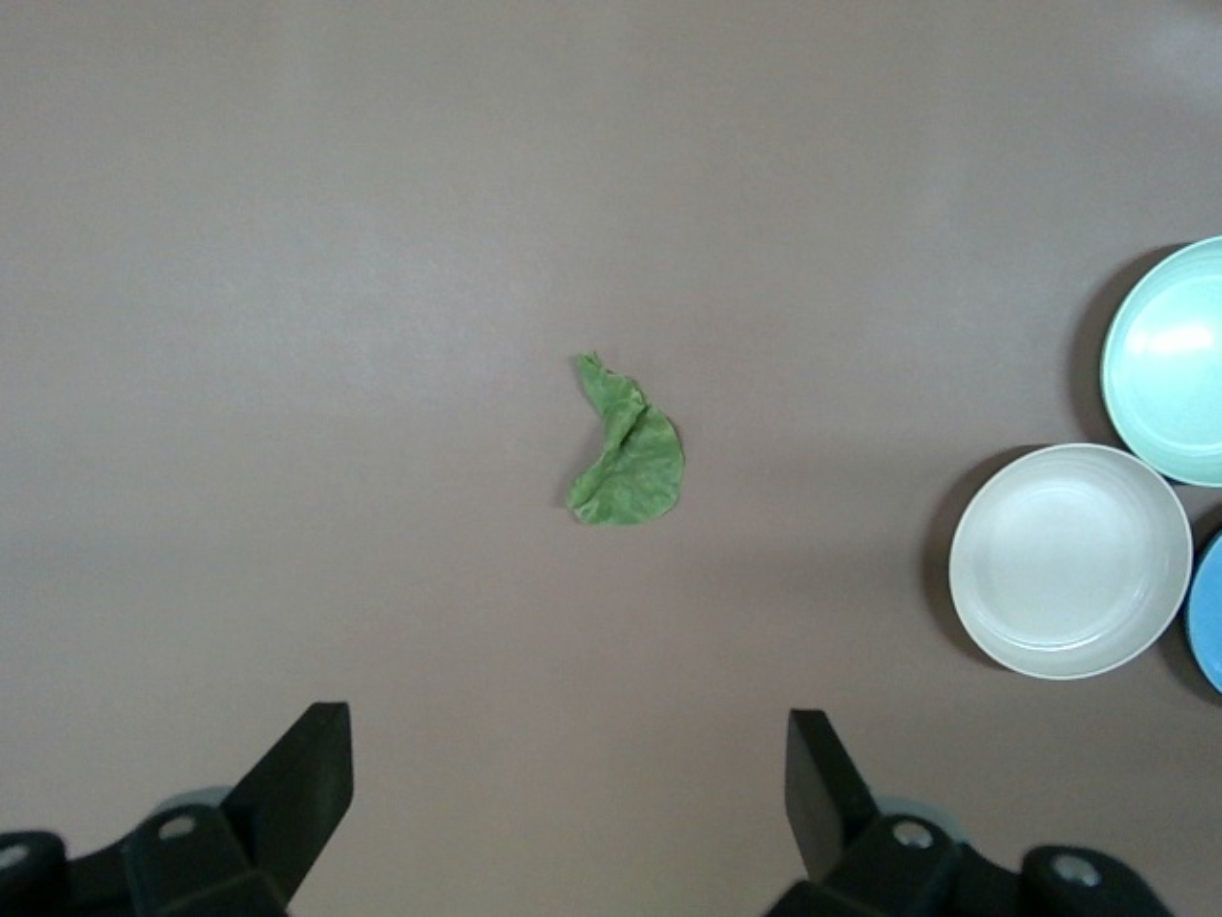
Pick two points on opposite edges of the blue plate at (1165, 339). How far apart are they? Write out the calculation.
Physical size ≈ 16.7 cm
Opposite edges: (1161, 262), (1161, 472)
Size in pixels = 472 − 262 = 210 px
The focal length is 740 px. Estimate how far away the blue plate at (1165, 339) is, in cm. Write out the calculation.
Depth = focal length × physical size / size in pixels = 740 × 16.7 / 210 = 58.8 cm
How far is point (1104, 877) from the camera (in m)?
0.093
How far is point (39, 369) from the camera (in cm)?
61.3
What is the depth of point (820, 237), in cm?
59.5
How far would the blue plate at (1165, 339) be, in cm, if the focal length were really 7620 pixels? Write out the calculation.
Depth = focal length × physical size / size in pixels = 7620 × 16.7 / 210 = 606.0 cm
